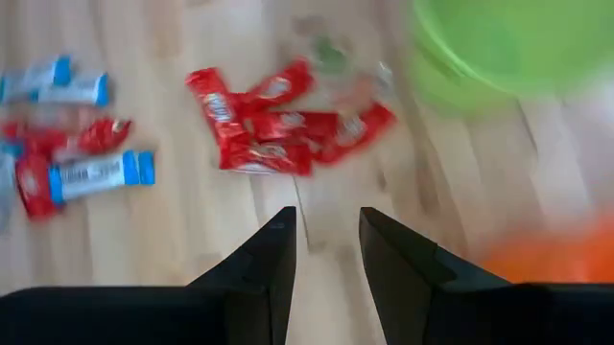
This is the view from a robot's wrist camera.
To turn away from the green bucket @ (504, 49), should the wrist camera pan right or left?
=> left
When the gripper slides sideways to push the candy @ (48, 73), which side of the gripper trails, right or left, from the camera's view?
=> right
